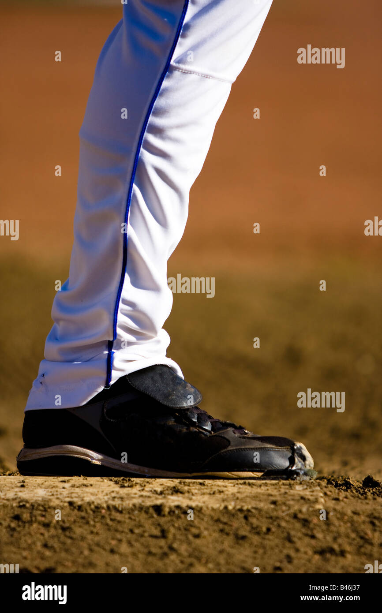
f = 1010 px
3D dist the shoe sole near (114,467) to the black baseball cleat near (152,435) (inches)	2
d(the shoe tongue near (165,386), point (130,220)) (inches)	7
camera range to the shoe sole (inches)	41
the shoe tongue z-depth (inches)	41
